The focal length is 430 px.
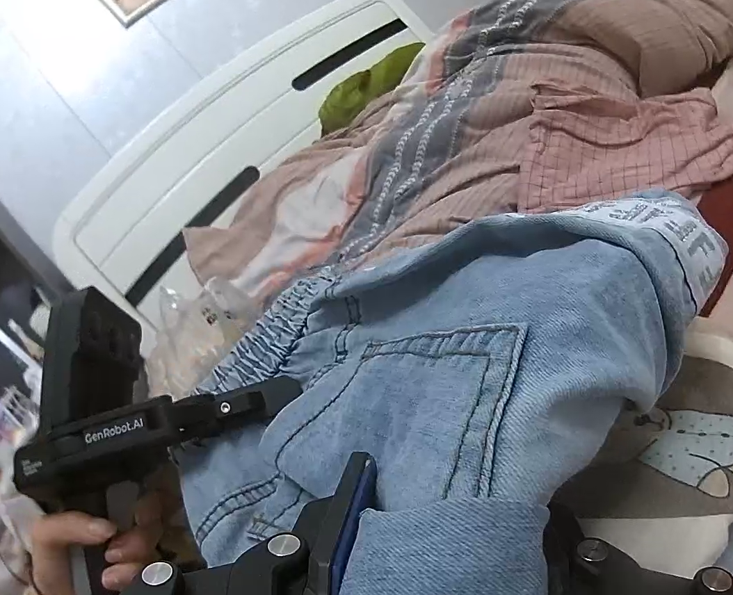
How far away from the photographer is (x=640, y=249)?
0.306ft

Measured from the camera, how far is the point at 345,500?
83 mm

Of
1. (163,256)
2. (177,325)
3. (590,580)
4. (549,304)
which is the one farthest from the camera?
(163,256)

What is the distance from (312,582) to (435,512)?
0.026 metres

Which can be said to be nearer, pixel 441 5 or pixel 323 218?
pixel 323 218

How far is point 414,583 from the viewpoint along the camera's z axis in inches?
2.27

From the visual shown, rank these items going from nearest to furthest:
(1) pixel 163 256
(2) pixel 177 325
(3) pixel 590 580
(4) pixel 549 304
1. (3) pixel 590 580
2. (4) pixel 549 304
3. (2) pixel 177 325
4. (1) pixel 163 256

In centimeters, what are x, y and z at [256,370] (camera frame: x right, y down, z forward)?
(-5.9, 3.7, 21.8)

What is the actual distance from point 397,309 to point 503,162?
0.420 metres

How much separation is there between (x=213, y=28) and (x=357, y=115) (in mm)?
779

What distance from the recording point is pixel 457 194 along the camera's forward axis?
538mm

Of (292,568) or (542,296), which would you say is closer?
(292,568)

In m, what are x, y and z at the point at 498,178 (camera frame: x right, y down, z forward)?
(0.159, -0.152, 0.505)

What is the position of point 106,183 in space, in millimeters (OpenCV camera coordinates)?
(-760, -350, 1049)

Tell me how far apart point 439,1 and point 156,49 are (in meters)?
1.180

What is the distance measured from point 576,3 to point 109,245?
47.41 inches

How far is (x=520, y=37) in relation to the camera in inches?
22.01

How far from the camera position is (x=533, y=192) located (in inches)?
18.31

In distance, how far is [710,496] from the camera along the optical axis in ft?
0.274

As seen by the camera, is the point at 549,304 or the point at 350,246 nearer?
the point at 549,304

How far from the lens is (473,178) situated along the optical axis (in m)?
0.533

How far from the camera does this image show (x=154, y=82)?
116.9 centimetres

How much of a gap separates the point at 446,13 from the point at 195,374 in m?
1.771
